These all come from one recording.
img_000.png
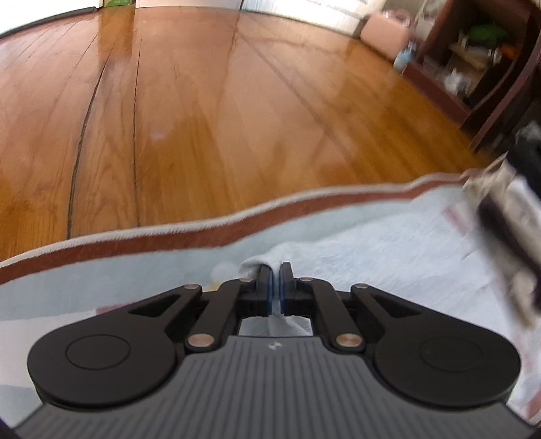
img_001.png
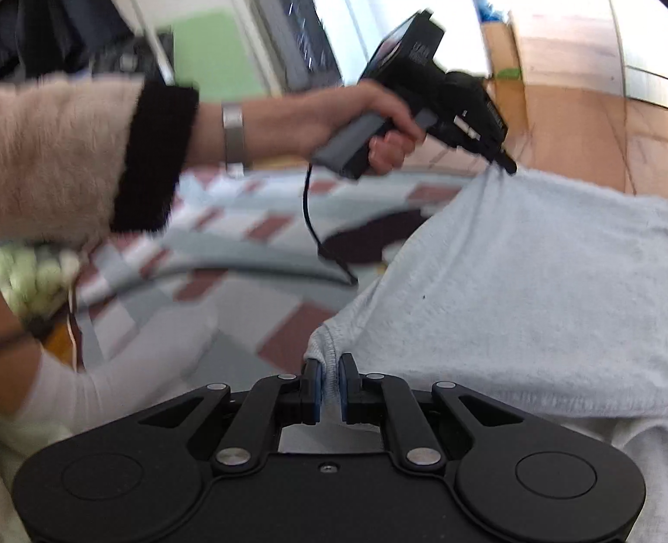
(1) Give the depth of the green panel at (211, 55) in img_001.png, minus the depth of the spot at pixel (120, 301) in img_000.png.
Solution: 0.752 metres
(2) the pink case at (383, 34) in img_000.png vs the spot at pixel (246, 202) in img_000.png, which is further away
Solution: the pink case at (383, 34) in img_000.png
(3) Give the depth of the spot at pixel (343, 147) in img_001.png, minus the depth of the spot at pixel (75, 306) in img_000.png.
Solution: 0.088 metres
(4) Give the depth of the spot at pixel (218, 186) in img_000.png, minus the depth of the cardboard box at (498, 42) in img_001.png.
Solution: -0.718 metres
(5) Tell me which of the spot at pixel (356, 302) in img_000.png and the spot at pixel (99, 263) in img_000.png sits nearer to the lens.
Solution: the spot at pixel (356, 302) in img_000.png
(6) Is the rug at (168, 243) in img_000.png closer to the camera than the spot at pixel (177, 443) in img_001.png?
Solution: no
